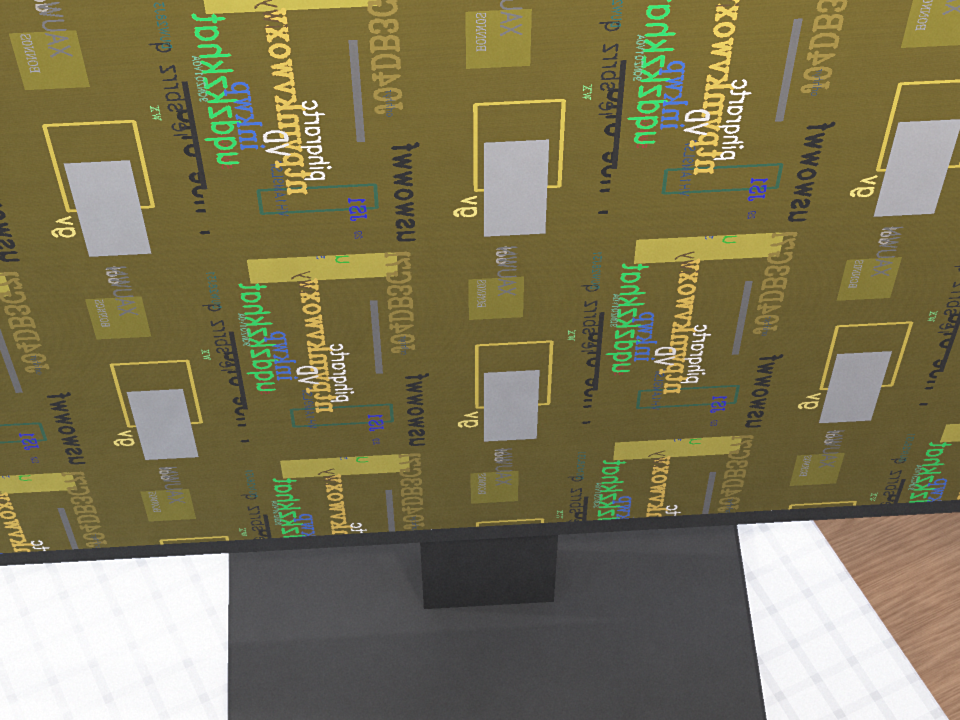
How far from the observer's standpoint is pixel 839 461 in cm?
73.7

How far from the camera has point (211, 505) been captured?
0.73 m

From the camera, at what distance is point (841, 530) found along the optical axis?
5.140 ft

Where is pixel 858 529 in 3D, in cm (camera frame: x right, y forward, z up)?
(29.8, 156.7, -13.4)

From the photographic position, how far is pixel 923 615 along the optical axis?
1525mm

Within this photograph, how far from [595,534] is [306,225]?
0.988ft

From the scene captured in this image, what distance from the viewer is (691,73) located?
1.814 feet

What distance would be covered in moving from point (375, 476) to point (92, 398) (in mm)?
111

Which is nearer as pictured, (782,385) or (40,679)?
(782,385)

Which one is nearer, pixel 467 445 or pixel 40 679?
pixel 467 445

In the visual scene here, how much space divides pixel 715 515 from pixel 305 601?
185 millimetres

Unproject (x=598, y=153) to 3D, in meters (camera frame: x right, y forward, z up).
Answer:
(0.035, 0.579, 0.060)

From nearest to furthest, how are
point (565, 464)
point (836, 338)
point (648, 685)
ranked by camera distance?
point (836, 338), point (565, 464), point (648, 685)

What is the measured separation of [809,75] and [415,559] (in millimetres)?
358

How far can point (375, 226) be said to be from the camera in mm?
601

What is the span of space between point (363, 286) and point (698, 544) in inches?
11.11

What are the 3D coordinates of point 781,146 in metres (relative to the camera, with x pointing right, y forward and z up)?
(0.088, 0.582, 0.062)

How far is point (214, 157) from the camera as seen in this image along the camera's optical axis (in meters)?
0.57

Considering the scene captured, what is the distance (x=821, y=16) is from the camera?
1.762 feet

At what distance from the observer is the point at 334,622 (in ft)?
2.74

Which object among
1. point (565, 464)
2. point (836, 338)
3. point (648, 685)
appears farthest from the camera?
point (648, 685)

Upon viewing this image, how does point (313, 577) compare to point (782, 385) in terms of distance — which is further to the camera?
point (313, 577)

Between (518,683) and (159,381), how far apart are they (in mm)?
234
